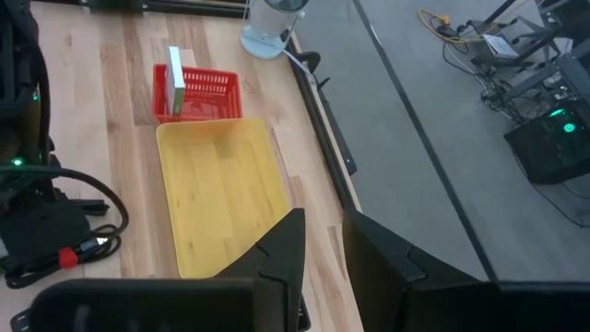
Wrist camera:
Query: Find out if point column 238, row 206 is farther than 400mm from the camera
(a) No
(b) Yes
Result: b
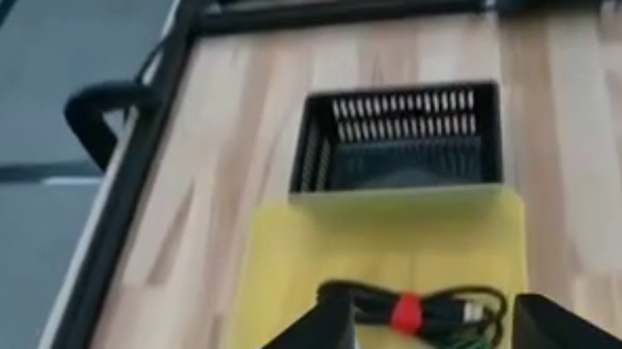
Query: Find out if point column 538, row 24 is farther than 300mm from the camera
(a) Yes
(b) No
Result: a
